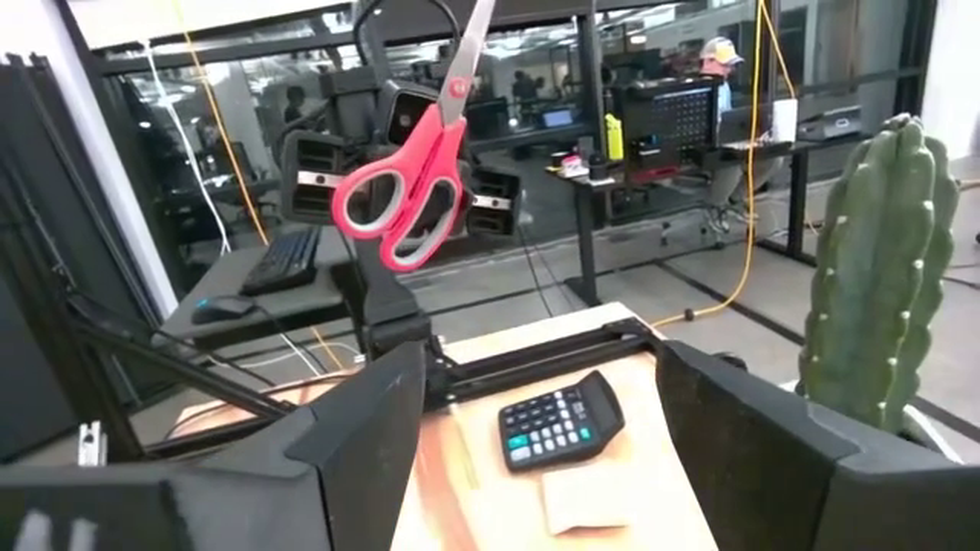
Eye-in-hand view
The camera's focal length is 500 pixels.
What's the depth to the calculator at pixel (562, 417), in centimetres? 61.7 centimetres.
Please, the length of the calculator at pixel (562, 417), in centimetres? 15.2 centimetres.
